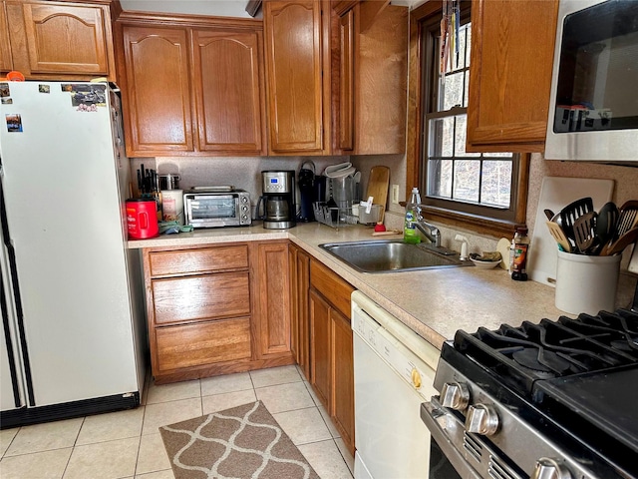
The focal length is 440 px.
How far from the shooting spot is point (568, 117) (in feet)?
3.30

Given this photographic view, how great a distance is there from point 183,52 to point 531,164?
205 centimetres

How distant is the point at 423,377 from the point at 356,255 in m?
1.15

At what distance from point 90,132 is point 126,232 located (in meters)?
0.53

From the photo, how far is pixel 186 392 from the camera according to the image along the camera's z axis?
2.59 meters

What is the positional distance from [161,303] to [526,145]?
2.09 meters

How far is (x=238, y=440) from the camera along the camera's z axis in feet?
6.97

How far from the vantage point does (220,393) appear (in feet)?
8.41

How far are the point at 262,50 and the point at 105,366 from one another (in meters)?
2.04

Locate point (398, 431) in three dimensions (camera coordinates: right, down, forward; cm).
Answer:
(24, 57, 132)

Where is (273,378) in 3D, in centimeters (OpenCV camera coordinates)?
(-28, 86, 272)

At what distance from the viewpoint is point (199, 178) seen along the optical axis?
3.05 m

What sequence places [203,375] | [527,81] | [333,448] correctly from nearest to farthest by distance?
1. [527,81]
2. [333,448]
3. [203,375]

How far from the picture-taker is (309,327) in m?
2.37

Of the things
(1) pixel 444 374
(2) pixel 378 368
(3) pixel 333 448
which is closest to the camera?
(1) pixel 444 374

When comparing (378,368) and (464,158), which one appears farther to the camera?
(464,158)

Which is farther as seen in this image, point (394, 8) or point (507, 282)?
point (394, 8)

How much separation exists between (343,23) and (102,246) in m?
1.76

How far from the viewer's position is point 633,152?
2.79ft

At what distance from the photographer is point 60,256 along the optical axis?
7.17 ft

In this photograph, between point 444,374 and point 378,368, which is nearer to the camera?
point 444,374

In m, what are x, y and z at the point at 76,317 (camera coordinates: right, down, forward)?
(-1.24, 0.40, 2.27)

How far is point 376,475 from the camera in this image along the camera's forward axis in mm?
1538
